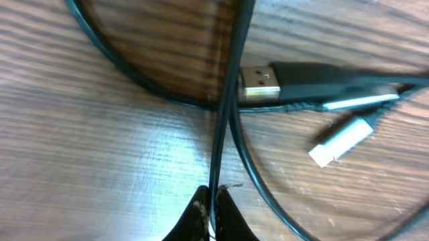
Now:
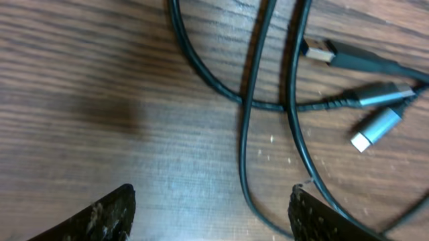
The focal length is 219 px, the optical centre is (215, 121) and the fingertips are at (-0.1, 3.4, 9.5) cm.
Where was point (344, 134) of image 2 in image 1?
[309, 140]
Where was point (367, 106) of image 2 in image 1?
[337, 109]
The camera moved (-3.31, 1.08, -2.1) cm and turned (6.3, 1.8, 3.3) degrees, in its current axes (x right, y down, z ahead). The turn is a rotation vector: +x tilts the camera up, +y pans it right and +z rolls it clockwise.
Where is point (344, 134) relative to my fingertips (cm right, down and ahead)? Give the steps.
Same point in image 1: (309, 140)
Lens distortion: small
With the camera's turn undone = (309, 140) rotated by (-6.3, -1.8, -3.3) degrees = (304, 159)
Shift in x = 304 − 344 = -40 px
Pixels from centre = 304 − 215 = 89 px
Depth = (focal length × move right − pixels from centre × move ahead) / shift = (219 × (-3.31) − 89 × (-2.1)) / (-40) = (-724.89 − (-186.9)) / (-40) = -537.99 / (-40) = 13.4 cm
Right of the camera = (x − centre x) × depth / focal length = (344 − 215) × 13.4 / 219 = 7.9 cm
Down from the camera = (y − centre y) × depth / focal length = (134 − 121) × 13.4 / 219 = 0.8 cm
From the fingertips = (right, down, depth) − fingertips = (7.9, 0.8, 13.4) − (-0.1, 3.4, 9.5) = (8.0, -2.6, 3.9) cm
Would closing now pinch that exact spot? no
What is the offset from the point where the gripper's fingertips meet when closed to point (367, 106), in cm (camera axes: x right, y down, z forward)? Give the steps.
Same point in image 1: (337, 109)
Lens distortion: small
With the camera's turn undone = (337, 109) rotated by (-6.3, -1.8, -3.3) degrees = (328, 126)
Shift in x = 328 − 367 = -39 px
Pixels from centre = 328 − 215 = 113 px
Depth = (focal length × move right − pixels from centre × move ahead) / shift = (219 × (-3.31) − 113 × (-2.1)) / (-39) = (-724.89 − (-237.3)) / (-39) = -487.59 / (-39) = 12.5 cm
Right of the camera = (x − centre x) × depth / focal length = (367 − 215) × 12.5 / 219 = 8.7 cm
Down from the camera = (y − centre y) × depth / focal length = (106 − 121) × 12.5 / 219 = -0.9 cm
From the fingertips = (right, down, depth) − fingertips = (8.7, -0.9, 12.5) − (-0.1, 3.4, 9.5) = (8.8, -4.3, 3.0) cm
Would closing now pinch that exact spot? no
